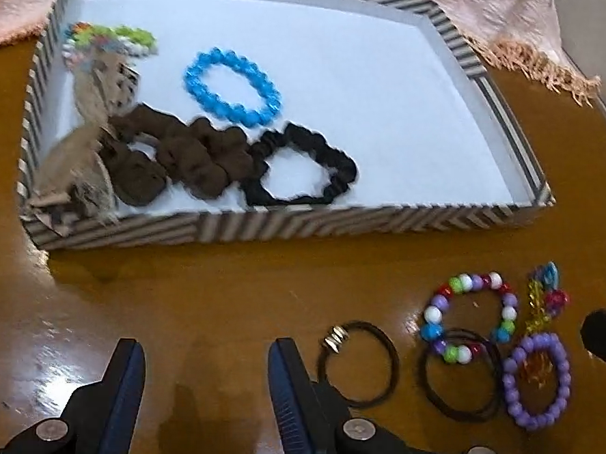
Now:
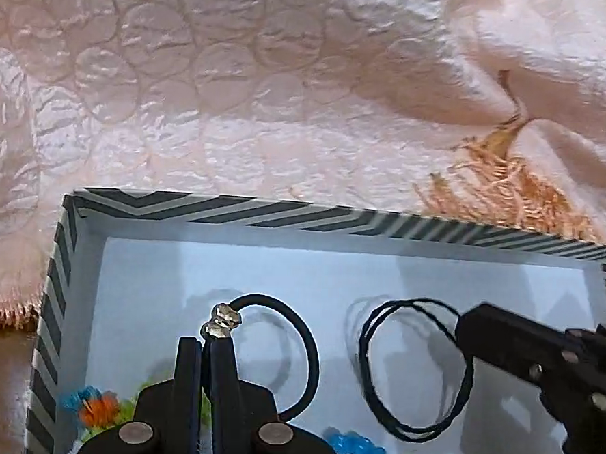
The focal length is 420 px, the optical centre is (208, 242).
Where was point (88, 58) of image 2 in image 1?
out of view
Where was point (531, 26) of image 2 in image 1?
out of view
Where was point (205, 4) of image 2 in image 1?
out of view
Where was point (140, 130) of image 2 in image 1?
out of view
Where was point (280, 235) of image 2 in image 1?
out of view
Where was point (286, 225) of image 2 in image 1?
out of view
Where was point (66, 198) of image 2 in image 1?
out of view
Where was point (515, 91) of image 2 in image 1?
out of view
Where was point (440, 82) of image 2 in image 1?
out of view
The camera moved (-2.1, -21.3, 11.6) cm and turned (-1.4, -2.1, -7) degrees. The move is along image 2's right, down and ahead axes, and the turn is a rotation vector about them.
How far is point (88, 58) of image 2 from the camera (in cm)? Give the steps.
Same point in image 1: out of view, so can't triangulate
Estimated depth ≈ 16.6 cm
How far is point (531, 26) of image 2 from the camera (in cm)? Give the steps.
Same point in image 1: out of view, so can't triangulate
Estimated depth ≈ 17.4 cm
